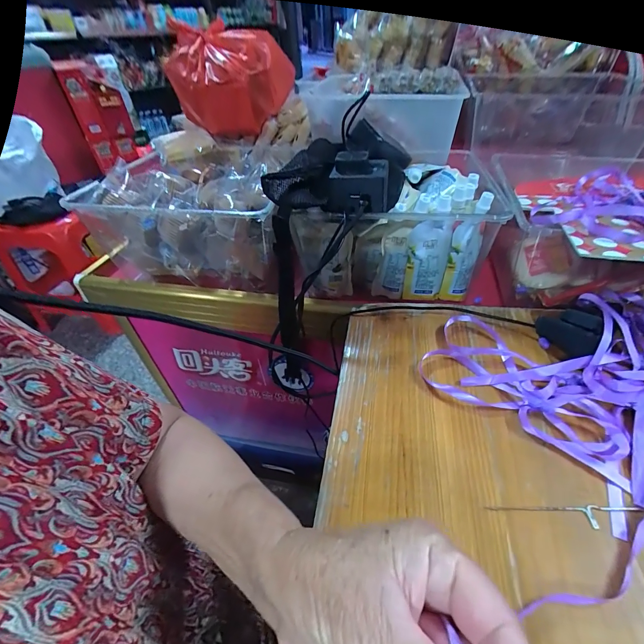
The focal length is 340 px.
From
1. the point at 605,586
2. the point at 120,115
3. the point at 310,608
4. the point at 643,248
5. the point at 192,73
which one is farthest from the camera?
the point at 120,115

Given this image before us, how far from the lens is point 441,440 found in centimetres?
28.7

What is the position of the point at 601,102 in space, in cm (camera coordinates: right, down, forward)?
(64.7, -50.1, 76.5)

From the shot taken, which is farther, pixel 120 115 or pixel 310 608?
pixel 120 115

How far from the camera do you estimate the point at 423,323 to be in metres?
0.412

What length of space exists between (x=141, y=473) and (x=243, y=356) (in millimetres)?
365

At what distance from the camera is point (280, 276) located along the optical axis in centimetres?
52.6

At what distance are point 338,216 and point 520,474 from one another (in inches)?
13.50

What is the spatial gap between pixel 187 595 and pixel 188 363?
1.525ft

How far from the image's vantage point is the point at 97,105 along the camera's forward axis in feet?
6.217

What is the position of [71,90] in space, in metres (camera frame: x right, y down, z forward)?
(-1.229, -1.137, 1.866)

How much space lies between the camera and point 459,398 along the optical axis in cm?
31.3

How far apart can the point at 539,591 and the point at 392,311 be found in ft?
0.996

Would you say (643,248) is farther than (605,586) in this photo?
Yes

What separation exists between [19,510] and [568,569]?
1.075 ft

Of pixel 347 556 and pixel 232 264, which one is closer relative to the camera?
pixel 347 556

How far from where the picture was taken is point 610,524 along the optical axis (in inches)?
8.66

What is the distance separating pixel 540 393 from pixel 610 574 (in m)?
0.146

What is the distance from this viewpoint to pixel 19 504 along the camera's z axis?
0.180 metres

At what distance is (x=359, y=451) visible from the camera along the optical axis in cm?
29.0

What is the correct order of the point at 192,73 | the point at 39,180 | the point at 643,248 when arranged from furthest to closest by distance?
the point at 39,180 > the point at 192,73 > the point at 643,248

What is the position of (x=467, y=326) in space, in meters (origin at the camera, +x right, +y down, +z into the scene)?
(0.178, 0.007, 0.395)

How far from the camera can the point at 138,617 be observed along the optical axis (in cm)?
22.1
